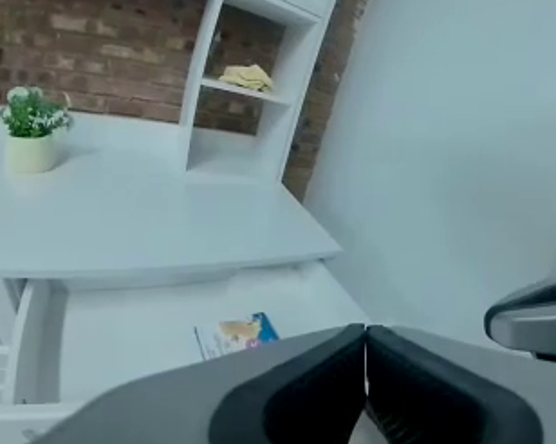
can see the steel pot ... No
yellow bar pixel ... No yellow bar visible
larger camera distance the packet or the spot at (231, 92) ... The spot at (231, 92)
